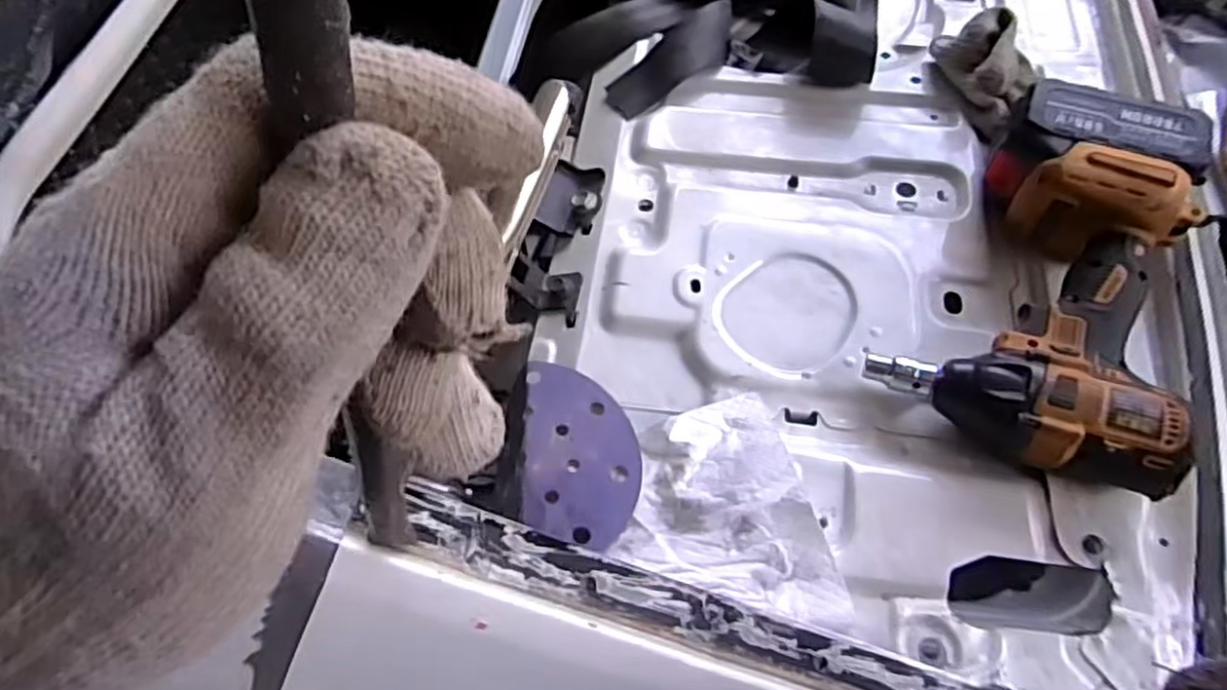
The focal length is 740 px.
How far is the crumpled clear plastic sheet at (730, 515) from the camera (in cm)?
41.2
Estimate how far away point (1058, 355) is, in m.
0.411
